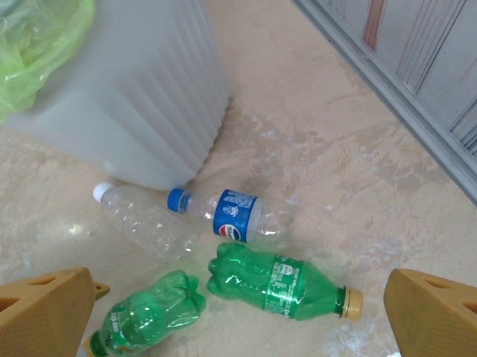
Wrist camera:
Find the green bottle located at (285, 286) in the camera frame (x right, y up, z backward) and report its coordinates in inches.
1.9, -4.3, -11.3
